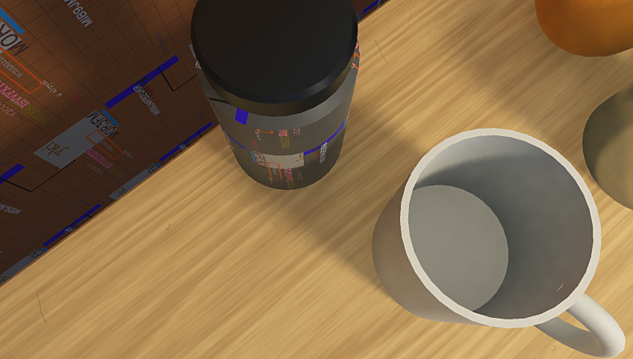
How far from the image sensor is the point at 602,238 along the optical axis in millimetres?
266

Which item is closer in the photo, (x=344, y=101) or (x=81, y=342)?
(x=344, y=101)

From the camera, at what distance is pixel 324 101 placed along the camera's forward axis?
0.171m

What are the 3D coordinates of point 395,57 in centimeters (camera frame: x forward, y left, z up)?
(29.2, -4.8, 7.3)

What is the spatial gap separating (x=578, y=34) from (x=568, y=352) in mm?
166

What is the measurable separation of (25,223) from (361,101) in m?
0.439

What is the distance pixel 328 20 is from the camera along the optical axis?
16.5 centimetres

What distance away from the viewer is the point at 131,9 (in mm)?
389

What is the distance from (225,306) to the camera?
0.253 m

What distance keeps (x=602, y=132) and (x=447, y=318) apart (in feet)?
0.467

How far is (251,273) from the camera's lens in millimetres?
257

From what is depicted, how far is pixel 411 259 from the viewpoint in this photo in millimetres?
178

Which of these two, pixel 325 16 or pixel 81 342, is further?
pixel 81 342

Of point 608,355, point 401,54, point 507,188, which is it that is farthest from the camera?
point 401,54

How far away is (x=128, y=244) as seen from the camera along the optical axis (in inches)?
10.24

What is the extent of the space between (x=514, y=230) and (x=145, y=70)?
1.198 ft

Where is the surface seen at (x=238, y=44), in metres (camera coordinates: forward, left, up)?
(0.162, 0.026, 0.045)

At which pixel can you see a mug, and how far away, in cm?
(496, 240), 26.0 cm
